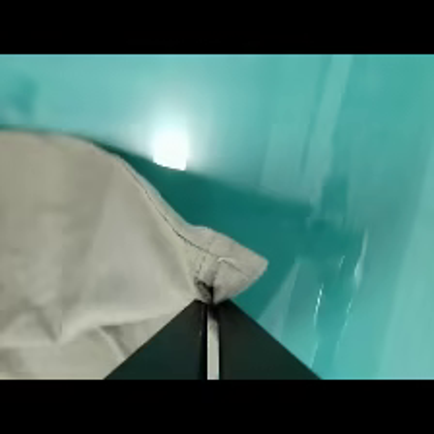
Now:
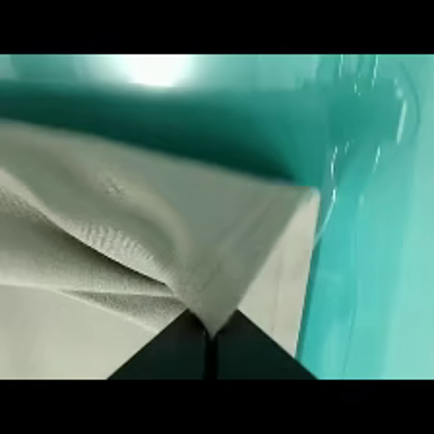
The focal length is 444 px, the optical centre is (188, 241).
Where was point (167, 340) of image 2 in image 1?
on the gripper
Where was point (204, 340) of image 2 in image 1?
on the gripper
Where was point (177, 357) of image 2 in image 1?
on the gripper
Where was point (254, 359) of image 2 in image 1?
on the gripper
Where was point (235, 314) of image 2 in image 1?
on the gripper
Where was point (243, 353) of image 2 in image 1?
on the gripper
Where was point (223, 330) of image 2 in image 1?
on the gripper
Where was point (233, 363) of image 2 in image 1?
on the gripper
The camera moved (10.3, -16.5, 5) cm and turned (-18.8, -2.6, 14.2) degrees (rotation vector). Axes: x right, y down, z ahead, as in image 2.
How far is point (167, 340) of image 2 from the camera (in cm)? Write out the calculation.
Match in image 1: it moves with the camera, so can't triangulate
Depth ≈ 12.5 cm
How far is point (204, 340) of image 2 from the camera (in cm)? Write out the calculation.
Match in image 1: it moves with the camera, so can't triangulate
Depth ≈ 12.8 cm
